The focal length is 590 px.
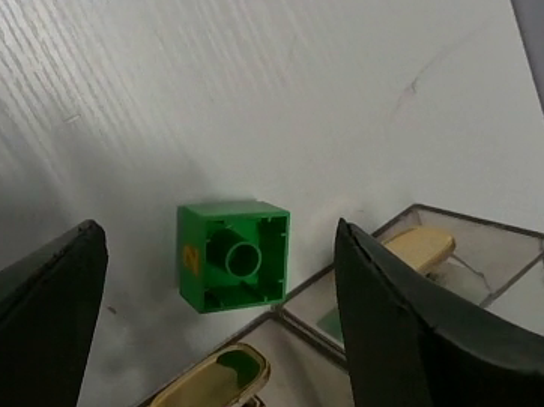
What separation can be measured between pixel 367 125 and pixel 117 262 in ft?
0.361

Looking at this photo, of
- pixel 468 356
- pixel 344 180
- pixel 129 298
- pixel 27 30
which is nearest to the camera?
pixel 468 356

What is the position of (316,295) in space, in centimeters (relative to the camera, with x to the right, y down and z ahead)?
(1.6, 3.4, 22.4)

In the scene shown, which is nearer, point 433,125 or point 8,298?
point 8,298

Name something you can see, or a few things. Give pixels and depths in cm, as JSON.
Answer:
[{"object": "containers", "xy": [510, 254], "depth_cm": 20.0}]

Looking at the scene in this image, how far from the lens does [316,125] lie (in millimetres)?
223

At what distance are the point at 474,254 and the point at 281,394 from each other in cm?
9.3

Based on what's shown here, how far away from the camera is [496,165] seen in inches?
10.87

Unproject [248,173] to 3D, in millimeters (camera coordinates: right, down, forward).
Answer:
(-9, -11, 213)

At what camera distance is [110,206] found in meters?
0.190

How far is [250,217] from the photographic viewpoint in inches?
7.49

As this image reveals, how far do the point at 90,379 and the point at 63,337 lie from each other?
9.2 centimetres

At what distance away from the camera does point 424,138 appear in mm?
251

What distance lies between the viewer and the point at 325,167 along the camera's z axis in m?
0.229

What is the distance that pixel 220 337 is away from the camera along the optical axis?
0.220 meters

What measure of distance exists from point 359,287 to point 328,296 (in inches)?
4.09

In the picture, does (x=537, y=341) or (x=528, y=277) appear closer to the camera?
(x=537, y=341)

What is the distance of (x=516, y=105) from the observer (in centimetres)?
27.6
